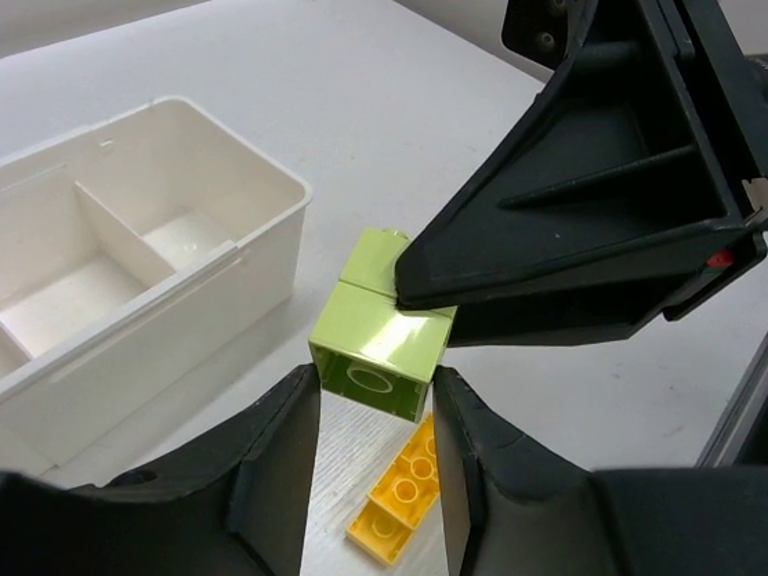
**Turning the camera which way, right or left, would succeed in moving the tray at 170,307 toward the centre of the frame?
Options: left | right**
left

**To drag the tray at 170,307 toward the middle of the image, which side of it do you hold, right or left?
Options: left | right**
right

